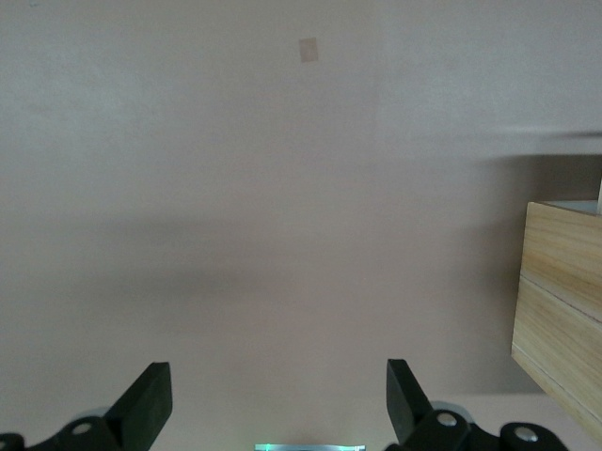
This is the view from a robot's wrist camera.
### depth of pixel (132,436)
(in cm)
11.8

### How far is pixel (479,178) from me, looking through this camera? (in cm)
52.5

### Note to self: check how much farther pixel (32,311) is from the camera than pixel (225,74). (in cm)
8.3

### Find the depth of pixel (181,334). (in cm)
58.5

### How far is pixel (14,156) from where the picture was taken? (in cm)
52.6

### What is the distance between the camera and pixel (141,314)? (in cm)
57.8

